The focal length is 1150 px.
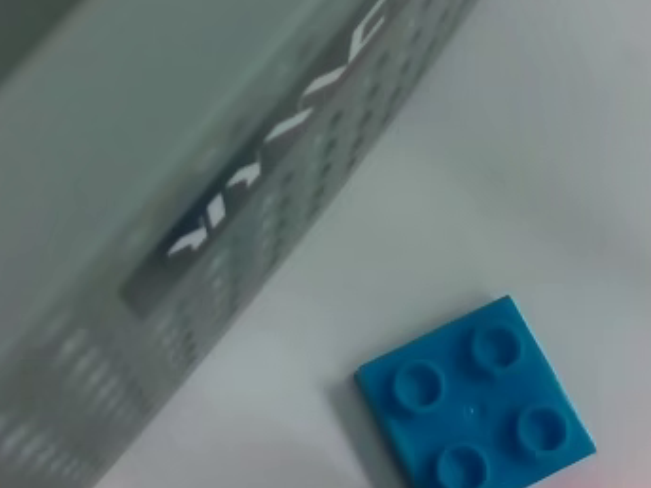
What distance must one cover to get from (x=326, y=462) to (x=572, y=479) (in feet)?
0.147

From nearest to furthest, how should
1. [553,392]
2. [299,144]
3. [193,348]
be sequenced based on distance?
[299,144] → [193,348] → [553,392]

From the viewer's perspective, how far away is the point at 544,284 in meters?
0.224

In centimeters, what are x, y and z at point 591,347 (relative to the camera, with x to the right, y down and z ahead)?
(5.0, 1.9, 22.2)

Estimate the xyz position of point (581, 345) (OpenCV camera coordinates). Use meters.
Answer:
(0.048, 0.019, 0.222)

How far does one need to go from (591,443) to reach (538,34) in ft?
0.271

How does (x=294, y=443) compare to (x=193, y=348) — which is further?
(x=294, y=443)

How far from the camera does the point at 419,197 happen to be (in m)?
0.226

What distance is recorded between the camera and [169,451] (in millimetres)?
210

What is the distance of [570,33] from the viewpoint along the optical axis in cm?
23.7

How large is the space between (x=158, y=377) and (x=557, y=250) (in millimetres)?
91

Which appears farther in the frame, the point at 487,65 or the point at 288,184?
the point at 487,65

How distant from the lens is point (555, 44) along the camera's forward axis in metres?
0.236

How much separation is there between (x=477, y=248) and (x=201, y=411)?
0.201 feet

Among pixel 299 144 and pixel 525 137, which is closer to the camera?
pixel 299 144

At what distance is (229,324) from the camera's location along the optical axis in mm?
212

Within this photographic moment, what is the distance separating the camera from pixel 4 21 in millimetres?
222

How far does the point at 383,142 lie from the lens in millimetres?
228

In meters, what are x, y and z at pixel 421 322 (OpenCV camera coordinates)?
(0.018, 0.015, 0.220)

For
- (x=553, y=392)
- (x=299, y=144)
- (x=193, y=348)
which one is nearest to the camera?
(x=299, y=144)

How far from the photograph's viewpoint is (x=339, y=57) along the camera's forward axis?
0.385ft

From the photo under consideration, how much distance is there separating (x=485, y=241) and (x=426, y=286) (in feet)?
0.049
